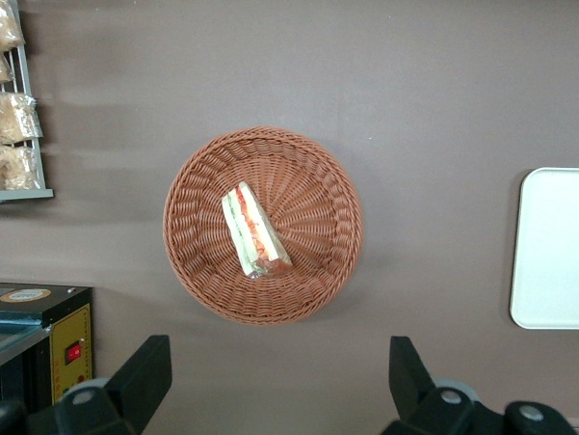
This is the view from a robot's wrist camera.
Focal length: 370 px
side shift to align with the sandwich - left by 63 mm
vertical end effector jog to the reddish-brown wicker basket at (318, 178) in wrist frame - up by 49 mm
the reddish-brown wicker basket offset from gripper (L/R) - right by 26 mm
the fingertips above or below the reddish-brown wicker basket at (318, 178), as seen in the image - below
